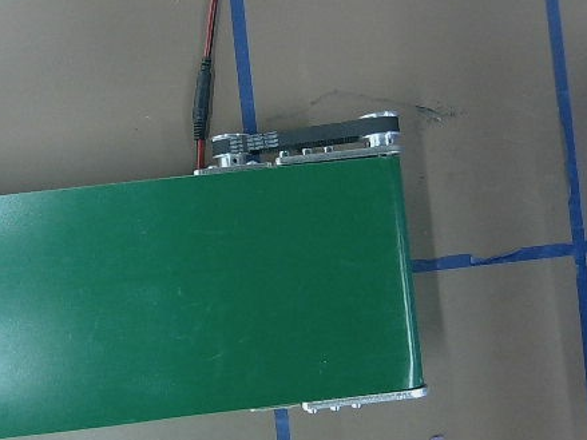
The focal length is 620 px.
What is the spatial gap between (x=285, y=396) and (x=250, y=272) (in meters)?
0.080

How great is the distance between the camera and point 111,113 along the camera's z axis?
1.444 ft

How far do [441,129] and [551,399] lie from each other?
0.218 metres

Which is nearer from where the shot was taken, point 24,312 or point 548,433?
point 24,312

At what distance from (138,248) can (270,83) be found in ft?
0.524

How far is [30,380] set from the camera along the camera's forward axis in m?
0.365

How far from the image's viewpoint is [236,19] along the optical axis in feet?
1.482

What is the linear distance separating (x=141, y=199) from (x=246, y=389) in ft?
0.440

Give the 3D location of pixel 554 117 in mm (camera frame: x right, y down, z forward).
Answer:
(193, -76, 473)

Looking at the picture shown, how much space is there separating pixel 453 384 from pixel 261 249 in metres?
0.188

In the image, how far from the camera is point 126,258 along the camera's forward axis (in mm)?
375

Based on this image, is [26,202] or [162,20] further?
[162,20]

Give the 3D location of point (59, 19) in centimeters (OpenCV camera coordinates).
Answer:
(-16.6, -14.3, 43.9)

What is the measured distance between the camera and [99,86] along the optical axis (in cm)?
44.0

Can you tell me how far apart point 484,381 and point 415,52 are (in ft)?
0.814

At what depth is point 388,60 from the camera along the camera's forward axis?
1.514 feet

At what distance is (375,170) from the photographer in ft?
1.285

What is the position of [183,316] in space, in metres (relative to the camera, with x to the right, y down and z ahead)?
(-0.068, 0.059, 0.376)

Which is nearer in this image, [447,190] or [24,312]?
[24,312]

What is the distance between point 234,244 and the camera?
382mm

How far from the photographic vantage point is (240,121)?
17.68 inches
